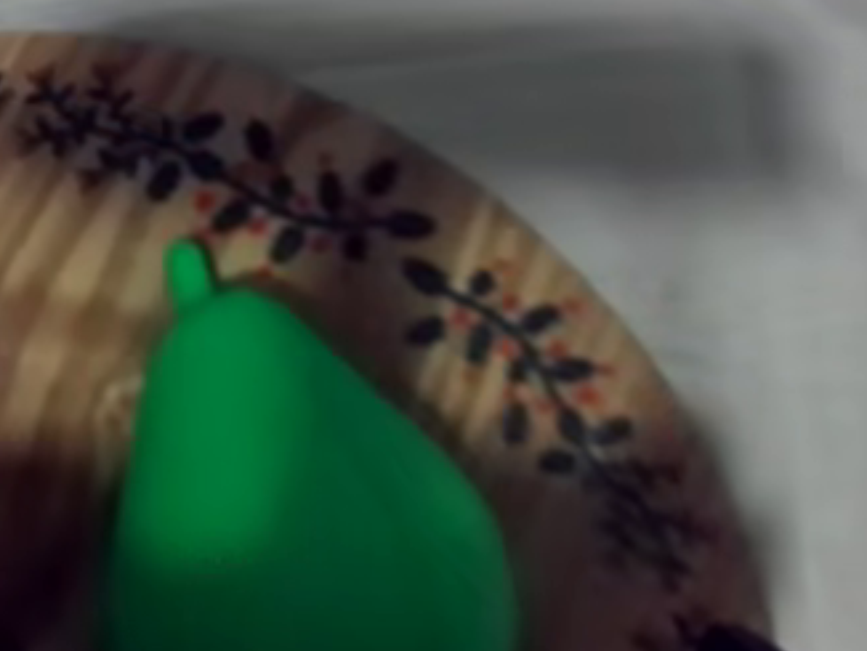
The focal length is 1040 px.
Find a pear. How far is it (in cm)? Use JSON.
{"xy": [309, 620], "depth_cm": 12.9}
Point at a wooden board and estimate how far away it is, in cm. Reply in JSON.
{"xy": [25, 155], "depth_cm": 16.8}
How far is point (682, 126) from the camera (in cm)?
18.7
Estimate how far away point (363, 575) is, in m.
0.130
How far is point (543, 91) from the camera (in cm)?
18.3
